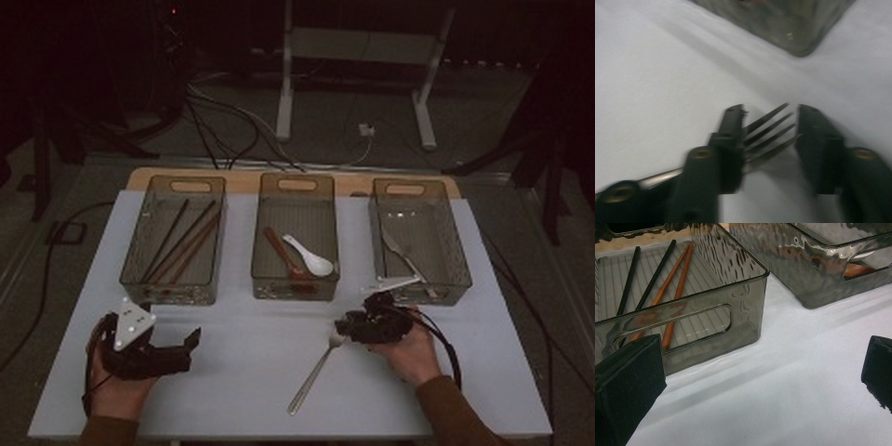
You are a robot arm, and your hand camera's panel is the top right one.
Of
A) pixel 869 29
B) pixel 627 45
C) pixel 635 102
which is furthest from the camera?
pixel 627 45

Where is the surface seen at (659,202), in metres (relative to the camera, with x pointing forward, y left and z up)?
(0.063, 0.026, -0.028)

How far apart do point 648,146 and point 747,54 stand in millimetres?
91

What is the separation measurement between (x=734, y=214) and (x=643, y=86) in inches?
4.49

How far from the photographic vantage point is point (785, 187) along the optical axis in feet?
0.34

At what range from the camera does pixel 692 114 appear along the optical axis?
0.14 metres

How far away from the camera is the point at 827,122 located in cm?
7.8

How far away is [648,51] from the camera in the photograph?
0.17 m

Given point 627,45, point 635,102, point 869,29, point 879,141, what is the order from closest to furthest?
point 879,141, point 869,29, point 635,102, point 627,45

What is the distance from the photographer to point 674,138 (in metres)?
0.13

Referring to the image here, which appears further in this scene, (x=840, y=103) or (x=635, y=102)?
(x=635, y=102)

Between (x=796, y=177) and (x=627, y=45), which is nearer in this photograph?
(x=796, y=177)

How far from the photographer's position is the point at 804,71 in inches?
4.83

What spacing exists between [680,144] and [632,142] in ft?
0.12

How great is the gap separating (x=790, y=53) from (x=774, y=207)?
0.09 meters

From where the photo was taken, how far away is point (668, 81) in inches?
5.96

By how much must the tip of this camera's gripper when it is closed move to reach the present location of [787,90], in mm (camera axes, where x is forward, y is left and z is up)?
(10, -14, 19)

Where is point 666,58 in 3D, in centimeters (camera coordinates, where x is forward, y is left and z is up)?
(16.1, 6.0, 4.1)

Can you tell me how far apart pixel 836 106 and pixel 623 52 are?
17.8 centimetres

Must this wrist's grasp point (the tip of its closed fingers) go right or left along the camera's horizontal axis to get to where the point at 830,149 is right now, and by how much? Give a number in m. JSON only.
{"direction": "right", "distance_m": 0.017}

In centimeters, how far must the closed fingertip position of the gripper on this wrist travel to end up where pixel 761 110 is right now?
1.2

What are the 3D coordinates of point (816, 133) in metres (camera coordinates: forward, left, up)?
(0.073, -0.027, -0.008)

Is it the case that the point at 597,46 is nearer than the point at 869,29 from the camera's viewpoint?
No

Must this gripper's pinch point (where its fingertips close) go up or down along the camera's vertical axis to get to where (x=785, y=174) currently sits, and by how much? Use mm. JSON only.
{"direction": "down", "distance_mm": 26}

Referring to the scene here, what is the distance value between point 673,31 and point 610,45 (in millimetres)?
66

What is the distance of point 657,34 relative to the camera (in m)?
0.17

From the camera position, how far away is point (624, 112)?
152 millimetres
